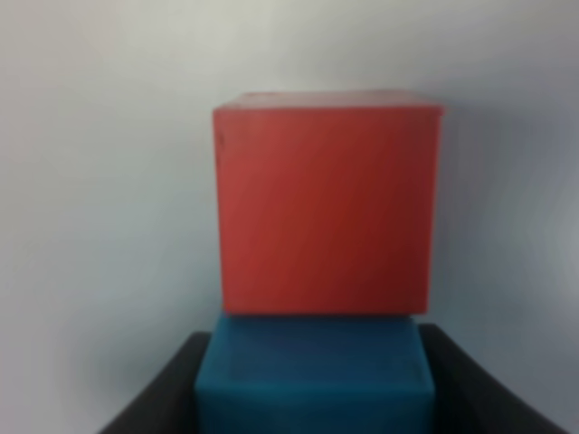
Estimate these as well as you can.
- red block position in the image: x=326, y=202
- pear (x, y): Pear not visible
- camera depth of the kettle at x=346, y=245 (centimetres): No kettle in view
